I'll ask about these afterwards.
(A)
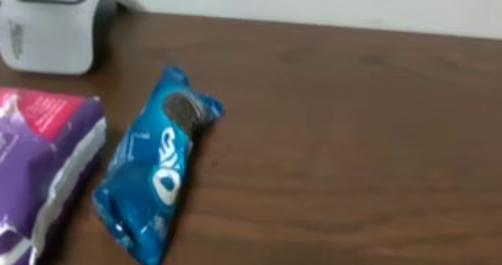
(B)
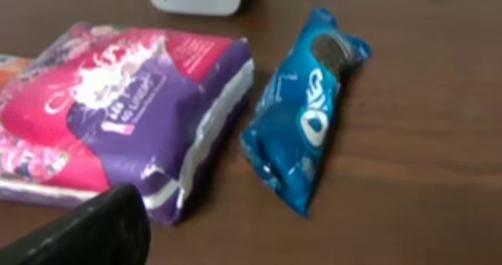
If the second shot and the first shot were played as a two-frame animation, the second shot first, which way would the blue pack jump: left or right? left
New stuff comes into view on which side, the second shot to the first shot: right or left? right
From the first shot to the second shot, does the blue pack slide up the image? yes
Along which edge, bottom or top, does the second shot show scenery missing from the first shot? bottom
